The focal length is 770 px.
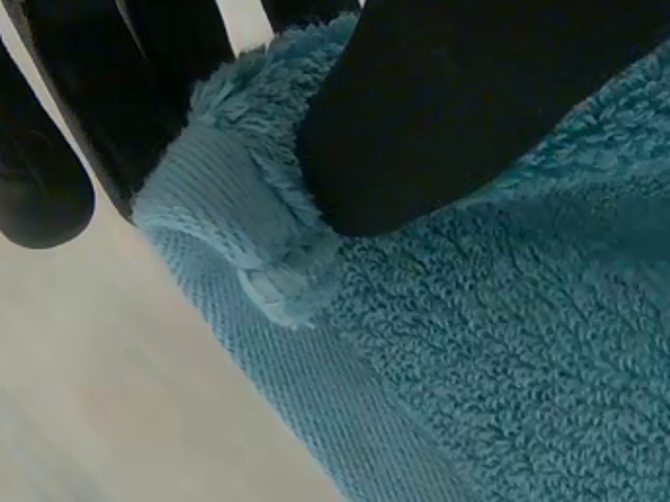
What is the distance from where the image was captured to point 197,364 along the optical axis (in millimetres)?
523

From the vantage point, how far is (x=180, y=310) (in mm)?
526

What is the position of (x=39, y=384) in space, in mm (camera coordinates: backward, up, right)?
(-512, -93, -205)

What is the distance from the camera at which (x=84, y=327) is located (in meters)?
0.52

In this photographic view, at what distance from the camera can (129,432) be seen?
0.51 meters

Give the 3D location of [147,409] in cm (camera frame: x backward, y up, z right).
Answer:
(-51.7, -10.9, -13.0)

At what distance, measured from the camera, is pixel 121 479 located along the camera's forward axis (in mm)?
510

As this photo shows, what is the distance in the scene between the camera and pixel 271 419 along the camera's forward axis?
1.720 feet

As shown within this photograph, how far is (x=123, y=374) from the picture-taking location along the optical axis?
1.699 ft

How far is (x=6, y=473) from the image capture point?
1.652 ft

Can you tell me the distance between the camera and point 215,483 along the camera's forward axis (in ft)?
1.69
